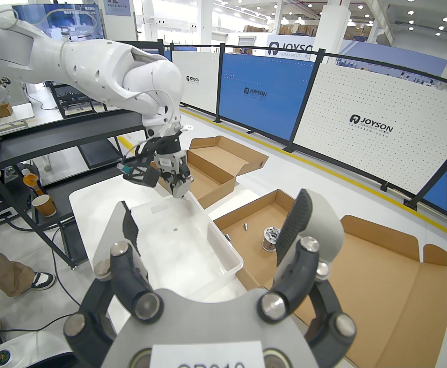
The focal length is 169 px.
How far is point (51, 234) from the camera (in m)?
1.069
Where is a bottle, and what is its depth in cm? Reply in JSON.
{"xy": [33, 182], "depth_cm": 72.9}
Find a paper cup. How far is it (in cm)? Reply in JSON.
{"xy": [45, 205], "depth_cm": 72.5}
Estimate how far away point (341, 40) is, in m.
2.108
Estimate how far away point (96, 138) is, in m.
0.692
